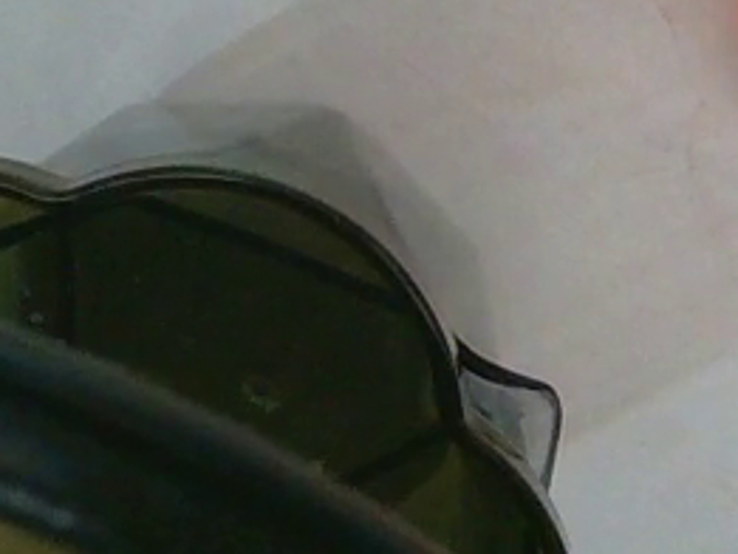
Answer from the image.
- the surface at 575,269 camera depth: 8.2 inches
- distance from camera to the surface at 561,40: 7.8 inches
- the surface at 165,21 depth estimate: 7.8 inches
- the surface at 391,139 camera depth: 8.0 inches
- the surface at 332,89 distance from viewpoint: 7.9 inches
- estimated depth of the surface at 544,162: 8.0 inches
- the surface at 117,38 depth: 7.8 inches
